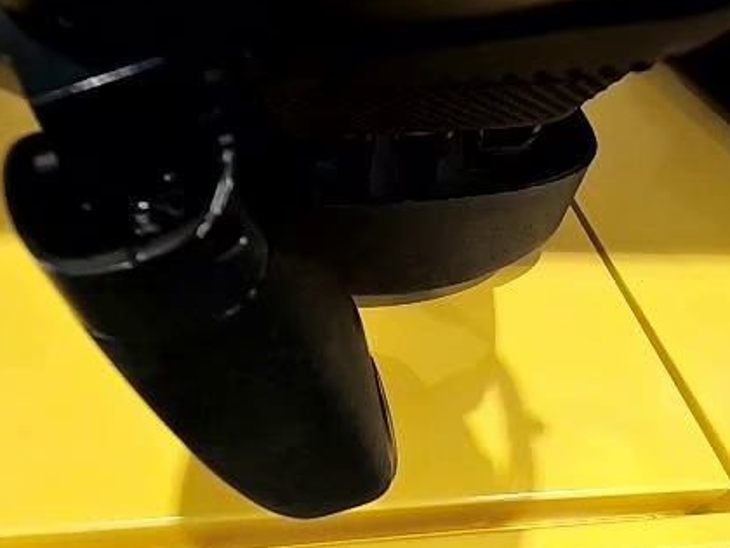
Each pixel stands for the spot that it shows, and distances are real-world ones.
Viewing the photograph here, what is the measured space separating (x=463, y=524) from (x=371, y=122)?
0.09 meters

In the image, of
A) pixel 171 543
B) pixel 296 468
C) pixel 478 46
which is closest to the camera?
pixel 478 46

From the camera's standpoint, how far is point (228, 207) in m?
0.06

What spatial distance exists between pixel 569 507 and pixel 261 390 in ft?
0.29

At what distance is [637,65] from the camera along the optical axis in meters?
0.06

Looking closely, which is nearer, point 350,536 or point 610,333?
point 350,536

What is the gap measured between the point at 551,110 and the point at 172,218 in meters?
0.04

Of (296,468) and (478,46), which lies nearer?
(478,46)

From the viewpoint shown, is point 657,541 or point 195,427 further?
point 657,541

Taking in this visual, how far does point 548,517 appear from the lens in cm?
11.7

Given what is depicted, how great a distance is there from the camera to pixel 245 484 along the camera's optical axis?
0.248 ft

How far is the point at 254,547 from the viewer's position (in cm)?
10.7

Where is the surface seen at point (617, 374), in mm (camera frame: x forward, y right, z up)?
(144, 71, -28)

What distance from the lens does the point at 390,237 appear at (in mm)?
76

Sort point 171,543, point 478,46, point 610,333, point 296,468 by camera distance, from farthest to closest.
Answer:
1. point 610,333
2. point 171,543
3. point 296,468
4. point 478,46

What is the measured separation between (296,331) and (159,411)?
22mm

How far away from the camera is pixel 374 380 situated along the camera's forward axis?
0.278 ft

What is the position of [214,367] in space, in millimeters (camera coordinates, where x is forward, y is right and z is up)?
(62, -18, -11)

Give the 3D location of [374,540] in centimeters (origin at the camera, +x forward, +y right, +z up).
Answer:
(10.9, 0.2, -5.8)

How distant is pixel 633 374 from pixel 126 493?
5.23 inches

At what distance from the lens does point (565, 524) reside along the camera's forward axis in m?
0.12

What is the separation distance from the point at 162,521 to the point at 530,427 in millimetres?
87

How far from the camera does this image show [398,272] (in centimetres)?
8.0
